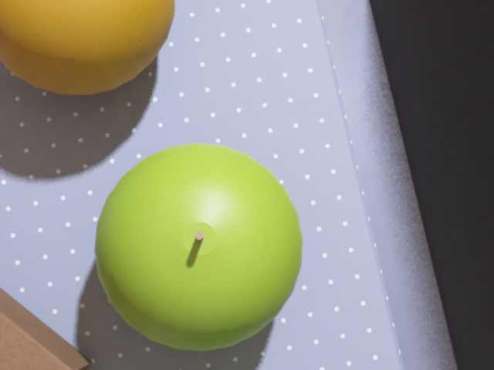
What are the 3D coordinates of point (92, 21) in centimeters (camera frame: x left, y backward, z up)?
(5.1, -27.2, 5.4)

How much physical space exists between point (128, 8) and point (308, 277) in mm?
126

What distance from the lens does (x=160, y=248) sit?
0.259 m

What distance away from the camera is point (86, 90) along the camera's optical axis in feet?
0.972

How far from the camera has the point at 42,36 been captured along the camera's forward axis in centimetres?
27.3

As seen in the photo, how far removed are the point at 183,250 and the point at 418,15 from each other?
0.832m

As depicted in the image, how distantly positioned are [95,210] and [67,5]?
0.088m

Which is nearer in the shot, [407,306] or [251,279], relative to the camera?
[251,279]

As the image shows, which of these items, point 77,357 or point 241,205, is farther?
point 77,357

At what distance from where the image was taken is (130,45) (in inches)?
11.19

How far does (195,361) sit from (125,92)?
0.364ft

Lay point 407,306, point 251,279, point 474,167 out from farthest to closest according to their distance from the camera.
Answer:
point 407,306, point 474,167, point 251,279

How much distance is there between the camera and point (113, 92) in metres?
0.332

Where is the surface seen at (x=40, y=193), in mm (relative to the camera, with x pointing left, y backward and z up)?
(82, -324, -4)

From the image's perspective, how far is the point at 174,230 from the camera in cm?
25.9

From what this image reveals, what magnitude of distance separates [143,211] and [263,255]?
0.134ft

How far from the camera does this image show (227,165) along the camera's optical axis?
0.892 ft

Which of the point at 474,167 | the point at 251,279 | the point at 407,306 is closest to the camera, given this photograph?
the point at 251,279

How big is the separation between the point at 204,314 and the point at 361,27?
1.015 m

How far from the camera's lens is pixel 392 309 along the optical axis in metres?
1.162

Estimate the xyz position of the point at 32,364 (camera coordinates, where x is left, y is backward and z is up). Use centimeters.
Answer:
(7.0, -26.8, -5.9)

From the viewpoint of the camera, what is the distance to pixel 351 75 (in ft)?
3.966
